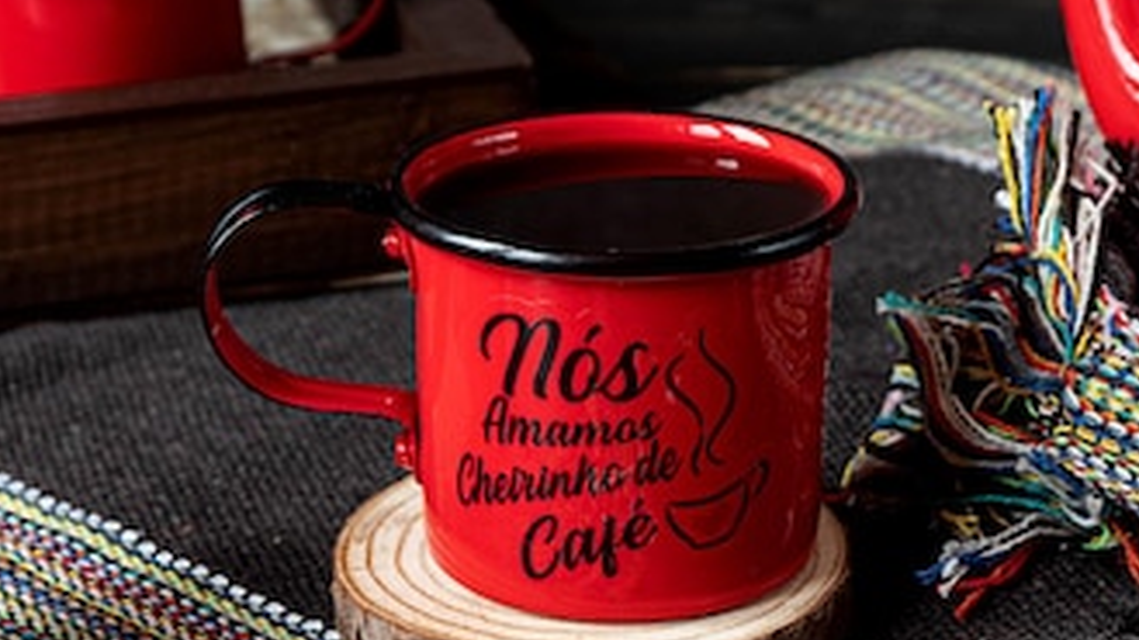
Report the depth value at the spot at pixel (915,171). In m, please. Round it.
1.20
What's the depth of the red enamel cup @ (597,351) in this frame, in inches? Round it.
33
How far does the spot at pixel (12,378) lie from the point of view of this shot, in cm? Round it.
103
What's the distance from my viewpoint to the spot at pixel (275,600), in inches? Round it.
36
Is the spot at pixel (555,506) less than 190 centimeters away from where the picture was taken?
yes
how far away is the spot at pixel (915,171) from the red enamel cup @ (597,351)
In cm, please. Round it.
37
